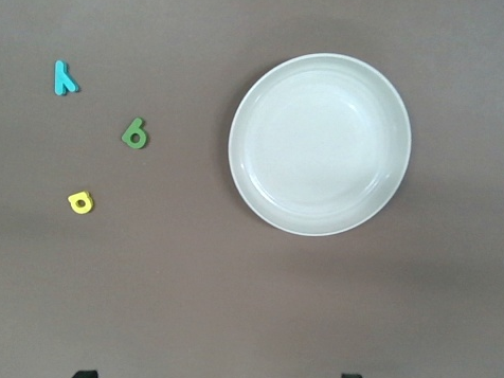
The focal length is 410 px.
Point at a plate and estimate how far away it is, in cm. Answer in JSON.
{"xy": [319, 137], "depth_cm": 46.1}
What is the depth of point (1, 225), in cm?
50.7
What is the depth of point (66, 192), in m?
0.491
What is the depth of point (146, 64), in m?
0.438
